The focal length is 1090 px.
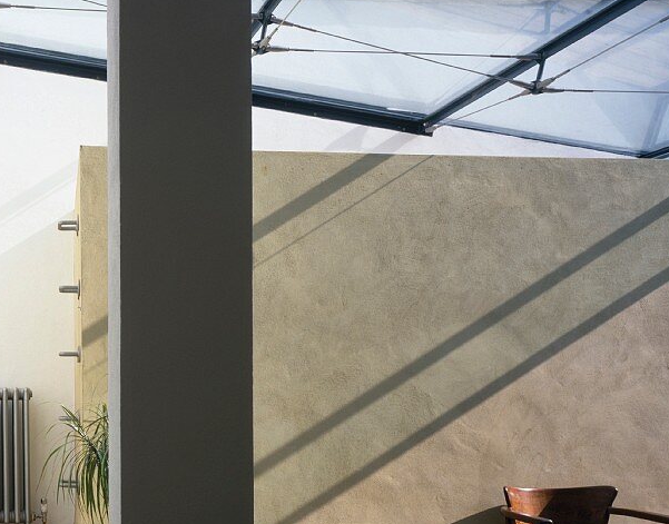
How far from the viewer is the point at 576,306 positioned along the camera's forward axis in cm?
563

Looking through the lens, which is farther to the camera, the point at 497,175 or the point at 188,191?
the point at 497,175

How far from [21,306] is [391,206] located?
118 inches

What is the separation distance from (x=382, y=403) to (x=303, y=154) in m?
1.32

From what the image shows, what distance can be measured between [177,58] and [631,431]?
13.9 feet

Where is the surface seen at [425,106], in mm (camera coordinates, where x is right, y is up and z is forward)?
(491, 839, 5945)

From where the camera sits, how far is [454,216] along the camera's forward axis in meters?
5.58

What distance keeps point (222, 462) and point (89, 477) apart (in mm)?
3181

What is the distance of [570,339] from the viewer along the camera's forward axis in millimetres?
5616

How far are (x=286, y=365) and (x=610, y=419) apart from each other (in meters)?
1.69

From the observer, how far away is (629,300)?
5673 mm

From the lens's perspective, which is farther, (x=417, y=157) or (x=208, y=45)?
(x=417, y=157)

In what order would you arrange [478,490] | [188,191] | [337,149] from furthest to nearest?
1. [337,149]
2. [478,490]
3. [188,191]

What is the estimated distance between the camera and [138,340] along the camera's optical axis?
1.93 meters

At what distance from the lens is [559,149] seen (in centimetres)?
904

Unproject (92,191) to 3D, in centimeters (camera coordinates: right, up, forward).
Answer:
(-117, 34, 526)

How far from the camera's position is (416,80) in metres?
5.46

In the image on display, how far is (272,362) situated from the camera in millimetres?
5372

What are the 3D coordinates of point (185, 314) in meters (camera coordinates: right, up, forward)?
(-0.27, -0.09, 1.96)

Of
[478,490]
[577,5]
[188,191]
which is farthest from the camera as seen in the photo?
[478,490]

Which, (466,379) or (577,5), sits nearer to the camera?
(577,5)

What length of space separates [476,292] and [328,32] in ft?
5.07

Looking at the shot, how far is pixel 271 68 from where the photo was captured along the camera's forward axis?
5529mm
